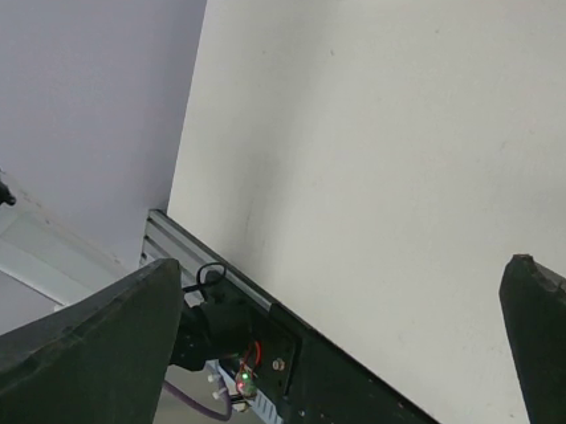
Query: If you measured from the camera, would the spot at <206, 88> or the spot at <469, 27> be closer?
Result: spot at <469, 27>
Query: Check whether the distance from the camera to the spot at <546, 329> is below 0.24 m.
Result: Yes
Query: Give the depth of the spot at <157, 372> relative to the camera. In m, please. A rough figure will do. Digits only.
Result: 0.13
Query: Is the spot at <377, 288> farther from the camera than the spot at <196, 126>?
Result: No
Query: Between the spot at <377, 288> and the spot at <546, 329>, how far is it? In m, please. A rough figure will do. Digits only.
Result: 0.41
